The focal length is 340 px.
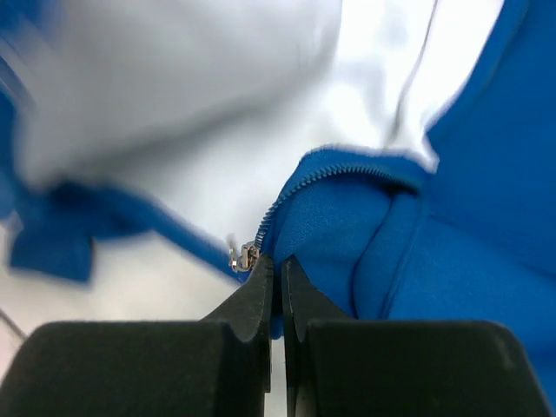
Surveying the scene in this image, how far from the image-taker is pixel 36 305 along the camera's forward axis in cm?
28.9

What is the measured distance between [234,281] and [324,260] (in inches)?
4.93

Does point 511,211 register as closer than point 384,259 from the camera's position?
No

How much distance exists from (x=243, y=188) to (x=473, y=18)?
229 mm

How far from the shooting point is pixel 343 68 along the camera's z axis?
284 millimetres

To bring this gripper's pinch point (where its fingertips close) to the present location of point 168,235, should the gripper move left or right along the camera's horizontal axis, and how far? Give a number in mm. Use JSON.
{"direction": "left", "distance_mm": 94}

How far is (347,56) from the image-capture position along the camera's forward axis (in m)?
0.284

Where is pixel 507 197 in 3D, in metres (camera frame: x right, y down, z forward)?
(0.163, -0.010, 0.245)

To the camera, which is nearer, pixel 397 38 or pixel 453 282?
pixel 453 282

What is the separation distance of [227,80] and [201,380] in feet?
0.935

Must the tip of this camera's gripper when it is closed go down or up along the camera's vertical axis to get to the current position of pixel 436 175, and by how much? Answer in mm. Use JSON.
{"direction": "up", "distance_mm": 50}

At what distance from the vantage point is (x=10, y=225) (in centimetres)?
28.6

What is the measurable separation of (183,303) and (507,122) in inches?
11.20

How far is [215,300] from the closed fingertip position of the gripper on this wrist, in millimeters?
133

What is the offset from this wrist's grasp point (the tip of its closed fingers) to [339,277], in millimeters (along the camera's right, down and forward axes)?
(30, 9, 17)

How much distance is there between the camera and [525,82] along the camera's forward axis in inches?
10.04

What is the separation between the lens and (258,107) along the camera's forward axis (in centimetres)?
29.4

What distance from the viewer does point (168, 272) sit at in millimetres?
278

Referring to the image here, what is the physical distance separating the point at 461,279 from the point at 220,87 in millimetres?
230

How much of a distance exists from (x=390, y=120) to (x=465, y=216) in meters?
0.089

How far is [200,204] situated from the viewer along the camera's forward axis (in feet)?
0.928

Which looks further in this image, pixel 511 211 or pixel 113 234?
pixel 113 234

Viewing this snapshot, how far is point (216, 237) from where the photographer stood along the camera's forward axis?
27.5 cm

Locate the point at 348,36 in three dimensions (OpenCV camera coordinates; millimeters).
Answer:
(56, -147, 286)

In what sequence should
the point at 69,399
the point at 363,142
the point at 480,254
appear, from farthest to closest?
the point at 363,142 → the point at 480,254 → the point at 69,399

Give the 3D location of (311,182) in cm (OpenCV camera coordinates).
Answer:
(1.3, -1.3, 15.5)

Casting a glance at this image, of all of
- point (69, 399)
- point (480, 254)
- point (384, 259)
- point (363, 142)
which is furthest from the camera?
point (363, 142)
